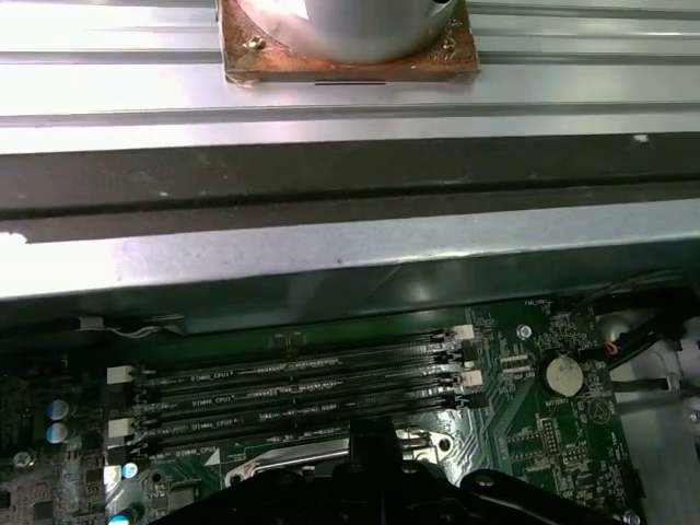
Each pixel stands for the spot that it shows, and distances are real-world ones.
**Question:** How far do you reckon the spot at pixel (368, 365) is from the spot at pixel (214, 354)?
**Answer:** 2.7 inches.

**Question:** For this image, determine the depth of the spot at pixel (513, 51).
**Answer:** 11.4 inches.

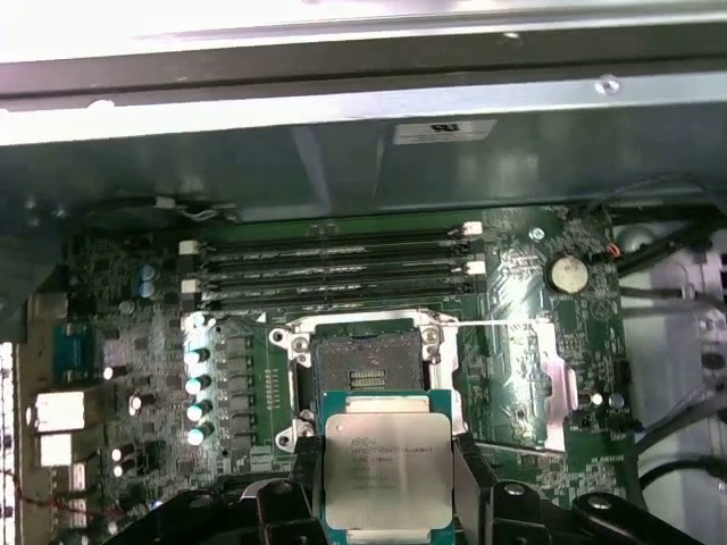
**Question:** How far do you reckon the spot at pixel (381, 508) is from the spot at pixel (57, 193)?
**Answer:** 6.5 inches.

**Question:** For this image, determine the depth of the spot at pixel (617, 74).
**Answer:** 4.0 inches.

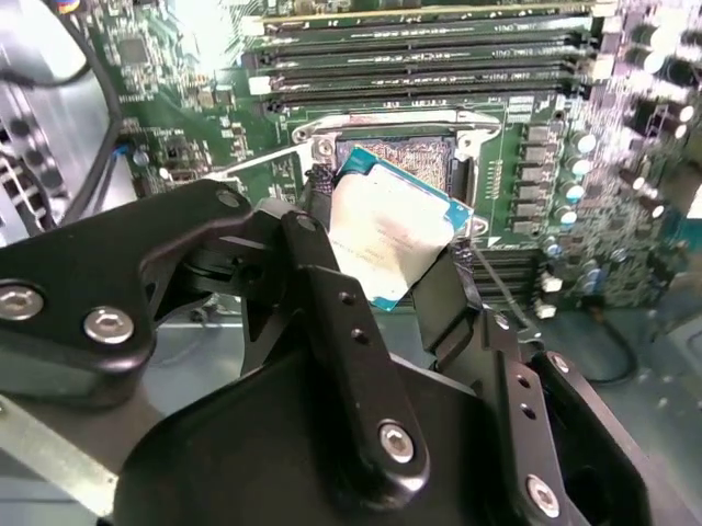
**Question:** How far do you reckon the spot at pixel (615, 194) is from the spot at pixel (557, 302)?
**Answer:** 3.0 inches.

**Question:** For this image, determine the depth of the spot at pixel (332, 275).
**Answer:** 3.6 inches.

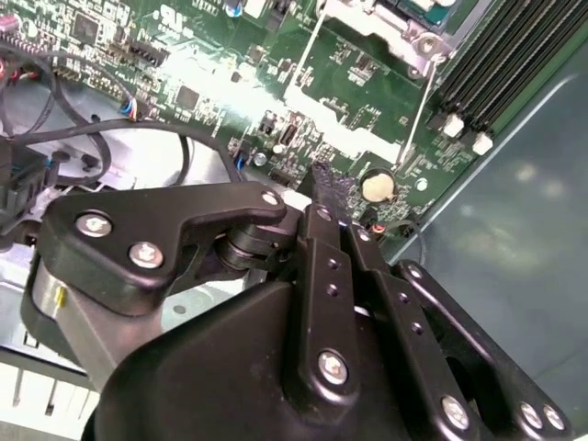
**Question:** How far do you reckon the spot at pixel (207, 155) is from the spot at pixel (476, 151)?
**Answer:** 6.3 inches.

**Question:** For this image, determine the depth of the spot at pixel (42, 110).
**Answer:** 7.9 inches.

